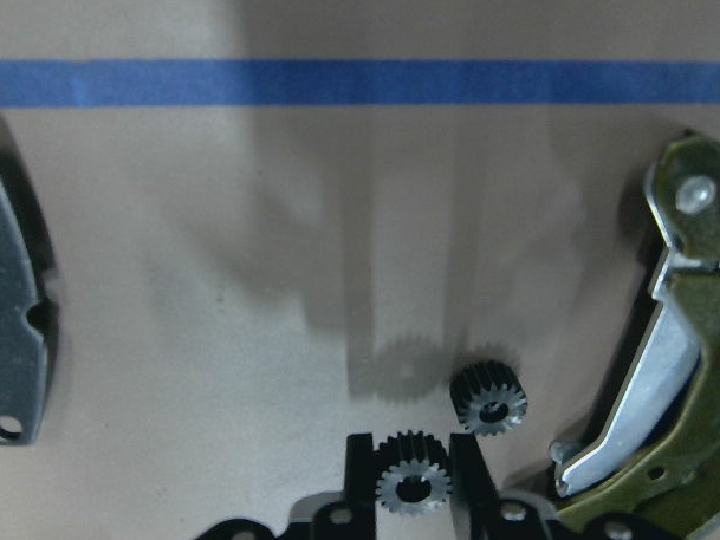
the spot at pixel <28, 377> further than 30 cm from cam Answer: no
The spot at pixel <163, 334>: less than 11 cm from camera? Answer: no
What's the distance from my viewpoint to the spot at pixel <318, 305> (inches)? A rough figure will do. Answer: 6 in
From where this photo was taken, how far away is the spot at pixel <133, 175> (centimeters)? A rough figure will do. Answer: 13 cm
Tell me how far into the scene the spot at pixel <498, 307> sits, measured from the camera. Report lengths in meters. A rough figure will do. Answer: 0.16 m
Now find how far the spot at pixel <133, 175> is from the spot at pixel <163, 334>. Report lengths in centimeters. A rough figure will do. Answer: 5 cm
